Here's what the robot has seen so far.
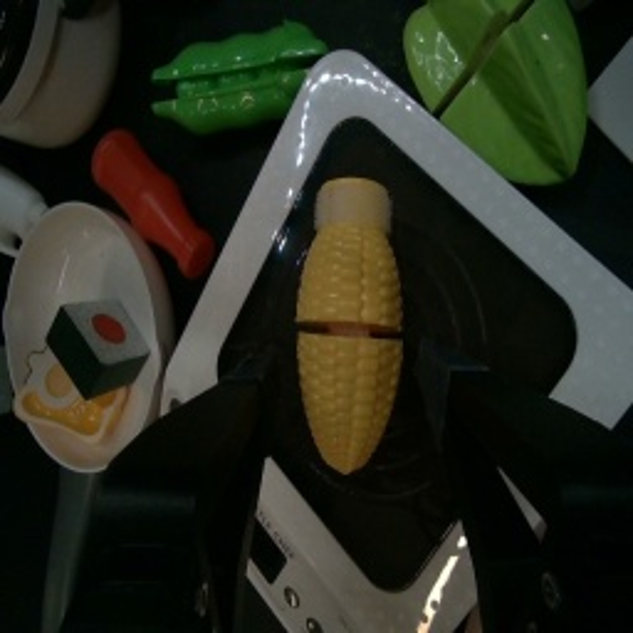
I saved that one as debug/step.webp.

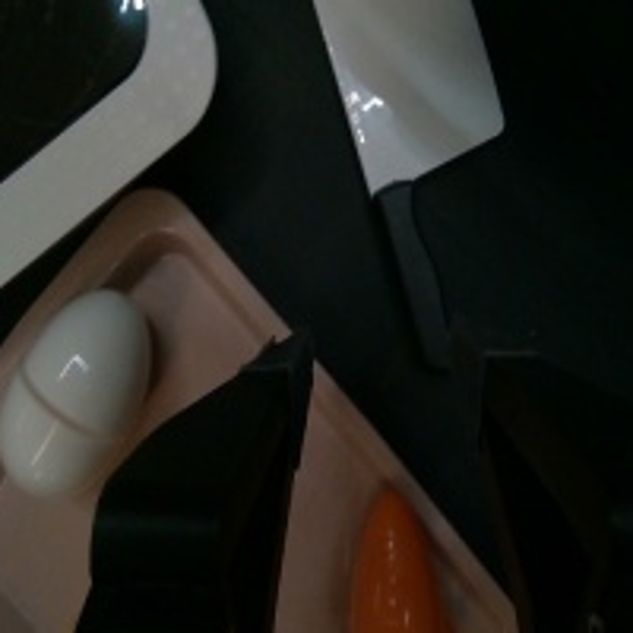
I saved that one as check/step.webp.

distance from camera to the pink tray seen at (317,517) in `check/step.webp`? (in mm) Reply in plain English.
167 millimetres from the camera.
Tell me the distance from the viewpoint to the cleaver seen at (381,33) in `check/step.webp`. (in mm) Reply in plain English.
162 millimetres.
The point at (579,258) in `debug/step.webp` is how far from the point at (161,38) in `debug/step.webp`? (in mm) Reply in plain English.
Just about 266 millimetres.
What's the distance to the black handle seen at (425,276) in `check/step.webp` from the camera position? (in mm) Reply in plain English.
I'd estimate 163 millimetres.
